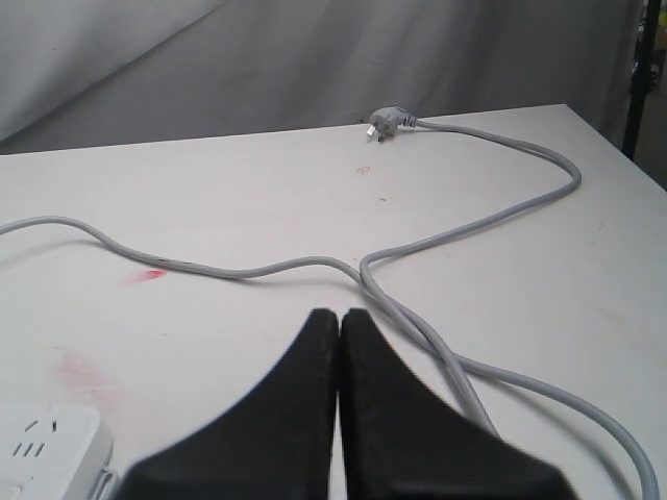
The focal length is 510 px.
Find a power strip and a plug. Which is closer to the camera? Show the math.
Power strip: at (54, 447), depth ≈ 25.9 cm
Plug: at (386, 120), depth ≈ 62.2 cm
Comparison: 25.9 < 62.2
Closer: power strip
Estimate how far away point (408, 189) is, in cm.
52.6
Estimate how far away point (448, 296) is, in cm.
38.5
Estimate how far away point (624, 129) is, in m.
1.015
